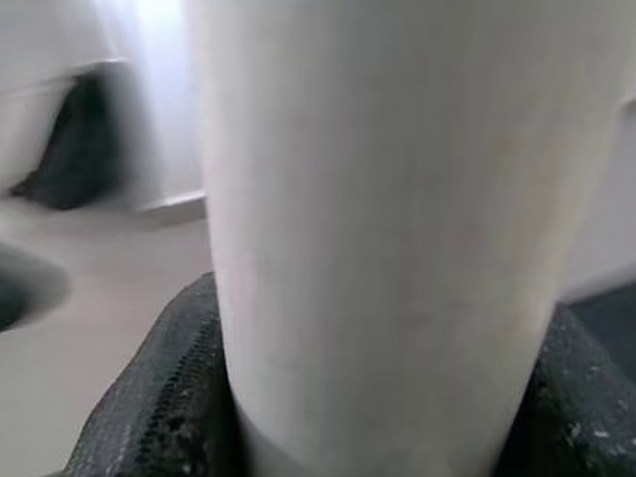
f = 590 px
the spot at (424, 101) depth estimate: 0.045 m.
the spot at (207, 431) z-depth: 0.062 m.
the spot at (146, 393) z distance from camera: 0.062 m.
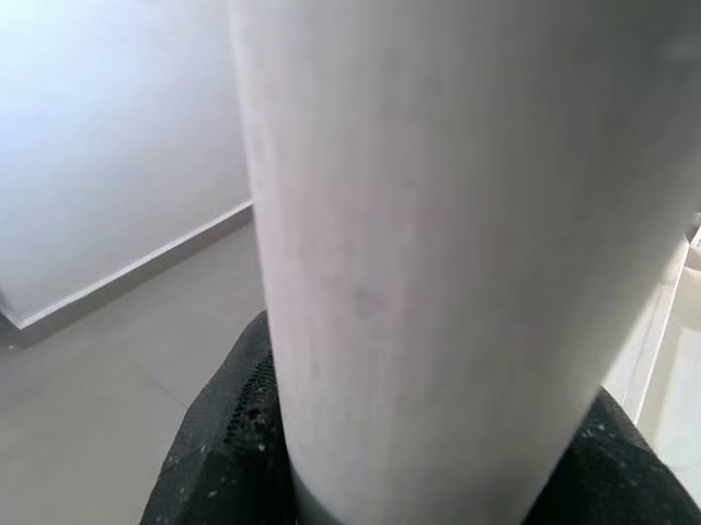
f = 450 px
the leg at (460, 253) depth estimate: 0.046 m.
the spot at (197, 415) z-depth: 0.063 m.
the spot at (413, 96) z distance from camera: 0.040 m.
